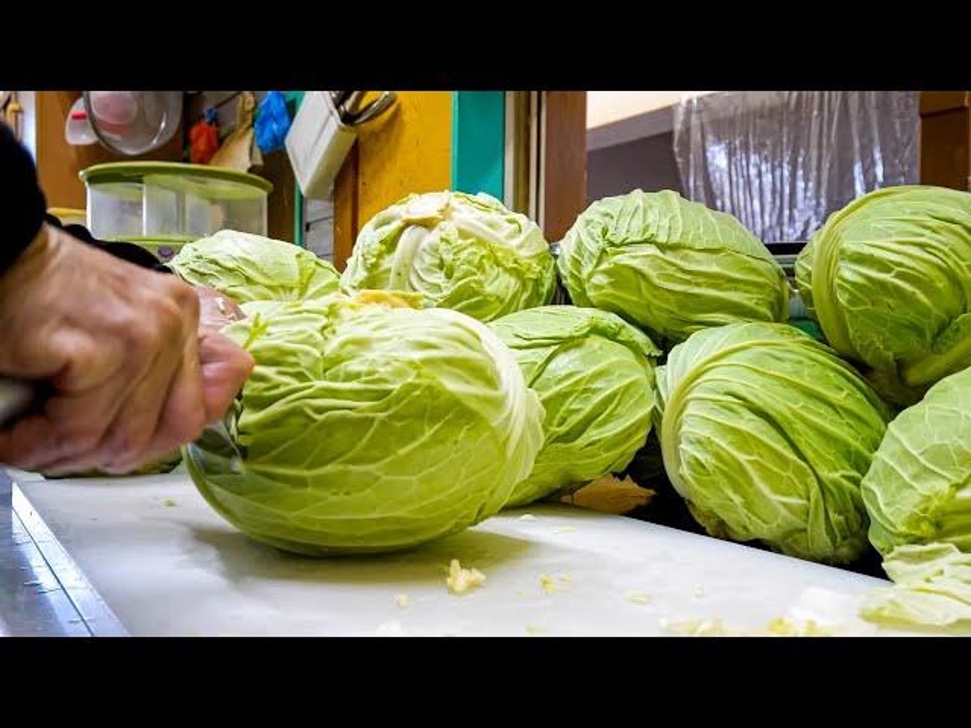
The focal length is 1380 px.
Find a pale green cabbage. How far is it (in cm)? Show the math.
Location: (373, 425)
Edges: (185, 452), (537, 404)
Size in pixels = √((537 − 185)² + (452 − 404)²) = 355 px
Physical size ≈ 22.6 cm
Depth = focal length × physical size ÷ size in pixels = 1380 × 22.6 ÷ 355 = 87.9 cm
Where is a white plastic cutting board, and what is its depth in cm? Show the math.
Location: (360, 595)
Edges: (56, 534), (882, 583)
Size in pixels = √((882 − 56)² + (583 − 534)²) = 827 px
Physical size ≈ 53.1 cm
Depth = focal length × physical size ÷ size in pixels = 1380 × 53.1 ÷ 827 = 88.6 cm
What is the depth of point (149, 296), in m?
0.797
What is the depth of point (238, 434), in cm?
87.0
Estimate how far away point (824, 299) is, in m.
0.965
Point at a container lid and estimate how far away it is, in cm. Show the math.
Location: (167, 169)
Edges: (81, 170), (272, 184)
Size in pixels = √((272 − 81)² + (184 − 170)²) = 192 px
Physical size ≈ 22.8 cm
Depth = focal length × physical size ÷ size in pixels = 1380 × 22.8 ÷ 192 = 163.9 cm
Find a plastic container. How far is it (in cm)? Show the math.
Location: (172, 202)
Edges: (88, 200), (266, 202)
Size in pixels = √((266 − 88)² + (202 − 200)²) = 178 px
Physical size ≈ 22.1 cm
Depth = focal length × physical size ÷ size in pixels = 1380 × 22.1 ÷ 178 = 171.3 cm
